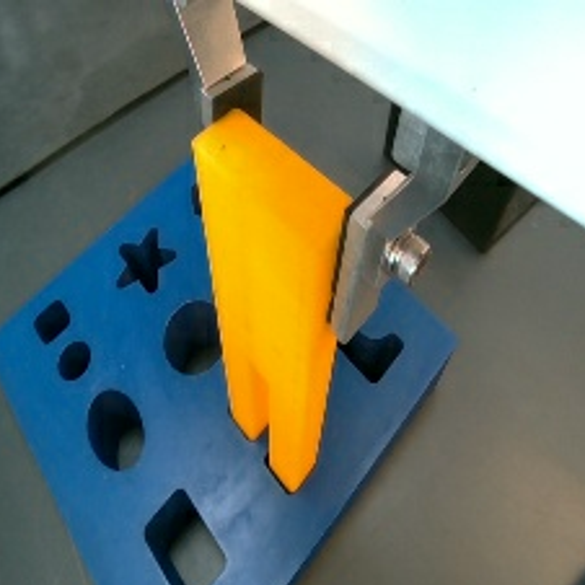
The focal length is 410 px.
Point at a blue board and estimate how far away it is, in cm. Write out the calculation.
Position in the image: (112, 350)
Edges: (33, 300), (335, 522)
Size in pixels = √((335 - 33)² + (522 - 300)²) = 375 px
Physical size ≈ 23.8 cm
Distance from the camera = focal length · physical size / size in pixels = 410 · 23.8 / 375 = 26.0 cm
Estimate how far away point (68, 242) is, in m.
0.380
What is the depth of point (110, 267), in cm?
29.8
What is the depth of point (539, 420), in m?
0.279
